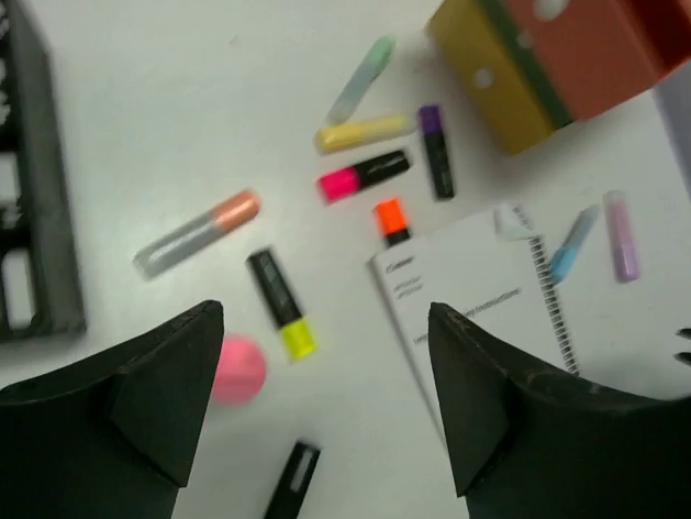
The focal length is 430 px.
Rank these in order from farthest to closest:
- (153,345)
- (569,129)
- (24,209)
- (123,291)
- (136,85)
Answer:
(569,129) → (136,85) → (123,291) → (24,209) → (153,345)

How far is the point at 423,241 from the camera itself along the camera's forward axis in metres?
0.437

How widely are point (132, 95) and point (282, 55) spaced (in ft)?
0.508

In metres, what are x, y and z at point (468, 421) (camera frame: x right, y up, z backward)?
(0.029, -0.038, -0.101)

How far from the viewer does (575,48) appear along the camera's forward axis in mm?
321

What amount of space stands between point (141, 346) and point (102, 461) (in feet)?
0.094

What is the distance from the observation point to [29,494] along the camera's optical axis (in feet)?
0.200

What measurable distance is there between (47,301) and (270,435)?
0.702ft

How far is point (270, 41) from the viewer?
1.463 ft

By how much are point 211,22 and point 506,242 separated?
0.376 m

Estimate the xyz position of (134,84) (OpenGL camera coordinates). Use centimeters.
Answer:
(-19.5, 16.2, -39.4)

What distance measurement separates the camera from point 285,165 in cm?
42.9

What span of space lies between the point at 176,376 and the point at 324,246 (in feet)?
1.064

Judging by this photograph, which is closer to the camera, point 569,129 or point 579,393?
point 579,393

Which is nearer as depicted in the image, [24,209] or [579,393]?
[579,393]

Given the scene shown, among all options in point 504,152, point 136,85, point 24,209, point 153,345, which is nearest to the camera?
point 153,345

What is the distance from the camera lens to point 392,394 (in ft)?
1.400

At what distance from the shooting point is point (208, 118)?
411 millimetres

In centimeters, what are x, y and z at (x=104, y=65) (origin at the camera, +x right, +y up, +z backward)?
(-22.0, 17.7, -38.8)

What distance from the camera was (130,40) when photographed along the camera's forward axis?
0.399m

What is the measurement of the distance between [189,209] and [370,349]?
0.218 metres

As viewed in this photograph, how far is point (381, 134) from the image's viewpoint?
46.1 cm

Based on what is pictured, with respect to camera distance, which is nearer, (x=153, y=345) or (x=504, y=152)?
(x=153, y=345)
